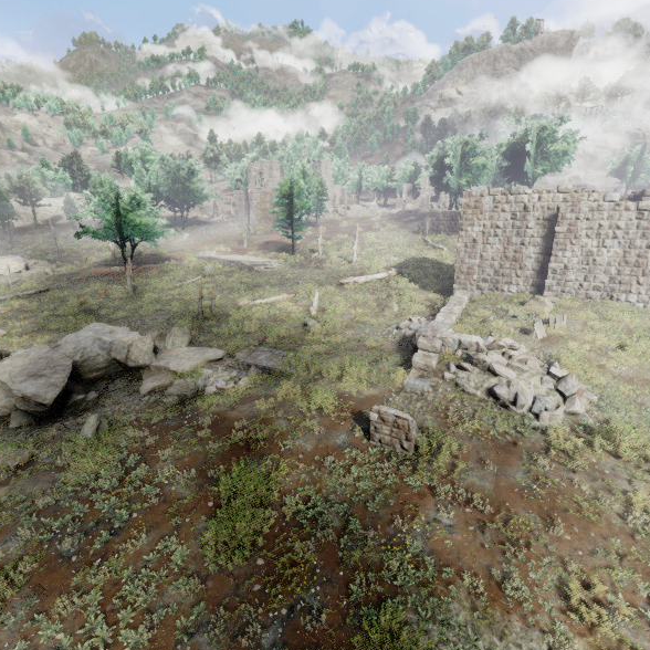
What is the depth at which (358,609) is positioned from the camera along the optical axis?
23.1 ft

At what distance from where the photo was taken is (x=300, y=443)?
10804mm

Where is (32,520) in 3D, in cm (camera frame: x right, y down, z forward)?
(-690, 459, 834)

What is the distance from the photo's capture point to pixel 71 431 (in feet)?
41.6

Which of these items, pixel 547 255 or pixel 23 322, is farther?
pixel 23 322

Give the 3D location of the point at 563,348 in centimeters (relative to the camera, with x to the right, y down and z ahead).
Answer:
(1010, 99, 1514)

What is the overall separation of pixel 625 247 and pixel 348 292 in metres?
16.1

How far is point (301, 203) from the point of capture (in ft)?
136

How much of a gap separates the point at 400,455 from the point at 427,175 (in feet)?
267

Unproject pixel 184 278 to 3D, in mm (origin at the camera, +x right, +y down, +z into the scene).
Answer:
(-15146, -5070, 37706)

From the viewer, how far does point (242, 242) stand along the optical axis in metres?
54.6

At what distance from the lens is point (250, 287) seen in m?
31.9

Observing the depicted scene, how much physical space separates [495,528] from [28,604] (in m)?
10.0

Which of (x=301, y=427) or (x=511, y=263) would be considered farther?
(x=511, y=263)

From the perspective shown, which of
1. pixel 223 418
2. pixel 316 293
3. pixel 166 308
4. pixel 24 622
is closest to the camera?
pixel 24 622

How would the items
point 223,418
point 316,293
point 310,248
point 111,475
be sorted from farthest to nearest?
point 310,248 > point 316,293 > point 223,418 > point 111,475

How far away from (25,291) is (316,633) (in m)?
43.4

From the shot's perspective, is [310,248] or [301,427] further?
[310,248]

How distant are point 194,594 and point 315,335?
13.3 meters

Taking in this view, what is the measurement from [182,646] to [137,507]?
330cm

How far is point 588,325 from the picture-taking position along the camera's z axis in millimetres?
16770

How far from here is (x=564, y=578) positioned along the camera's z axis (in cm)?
745

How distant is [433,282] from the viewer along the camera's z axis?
26.5 metres
